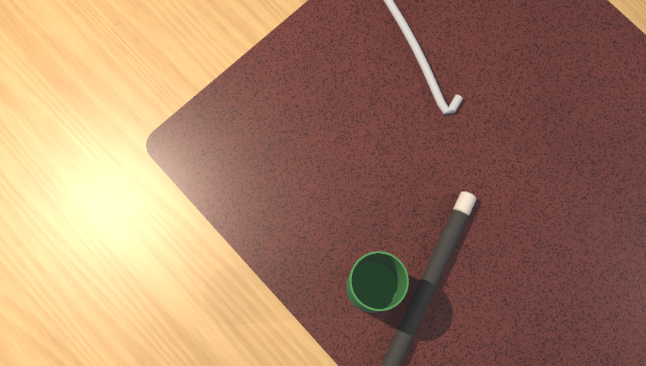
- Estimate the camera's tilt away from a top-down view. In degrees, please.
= 12
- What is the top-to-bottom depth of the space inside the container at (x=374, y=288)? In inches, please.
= 1.8
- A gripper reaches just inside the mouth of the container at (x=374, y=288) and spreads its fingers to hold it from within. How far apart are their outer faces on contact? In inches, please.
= 1.2
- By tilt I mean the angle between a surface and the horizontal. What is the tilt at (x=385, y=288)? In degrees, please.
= 0
